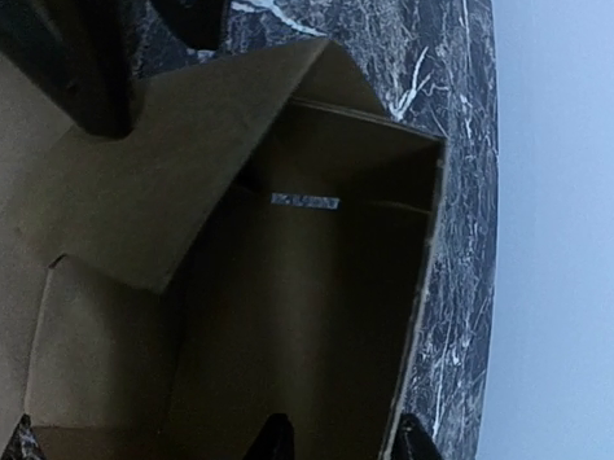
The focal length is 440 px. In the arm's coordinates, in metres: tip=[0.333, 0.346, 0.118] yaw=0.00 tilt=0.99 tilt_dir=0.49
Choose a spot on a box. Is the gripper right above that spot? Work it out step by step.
Box: at (232, 254)
Spot straight below the gripper: (141, 339)
Offset right in the image: about 0.024 m
Offset up in the image: about 0.033 m
Image right, in the arm's axes = (cos(yaw), sin(yaw)) = (cos(0.00), sin(0.00)) = (1.000, 0.000)
Image up, in the arm's axes = (-sin(yaw), cos(yaw)) = (0.000, 1.000)
Move = offset right * image right + offset up * image up = 0.024 * (1.000, 0.000) + 0.033 * (0.000, 1.000) = (0.024, 0.033) m
Goal = tip + move = (0.333, 0.346) + (0.024, 0.033) = (0.357, 0.379) m
Distance to move = sqrt(0.024^2 + 0.033^2) = 0.041 m
Lined up (within 0.02 m)? 0.041 >= 0.02, so no
